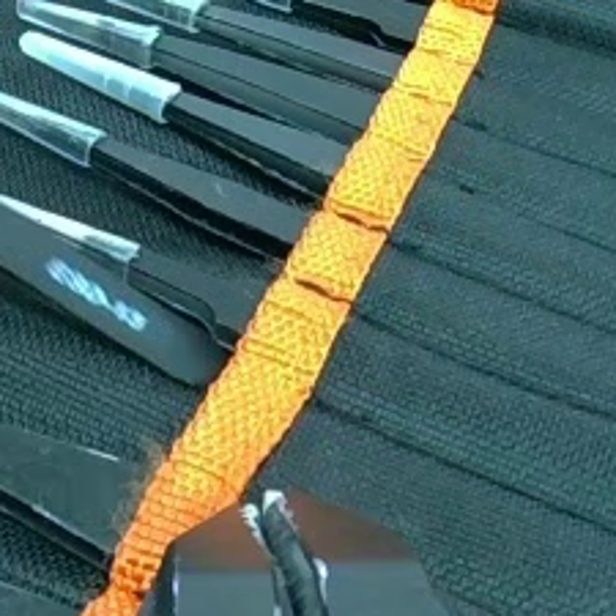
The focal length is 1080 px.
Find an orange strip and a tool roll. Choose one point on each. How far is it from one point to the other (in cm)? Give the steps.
Orange strip: pixel (266, 381), depth ≈ 12.4 cm
Tool roll: pixel (579, 335), depth ≈ 12.7 cm
Difference in the image plane ≈ 3.8 cm
Depth difference = 12.7 - 12.4 = 0.3 cm
Total distance = sqrt(difference in the image plane^2 + depth difference^2) = sqrt(3.8^2 + 0.3^2) = 3.8 cm
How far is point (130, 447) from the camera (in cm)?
12.0
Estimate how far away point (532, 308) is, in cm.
12.9
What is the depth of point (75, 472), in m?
0.115
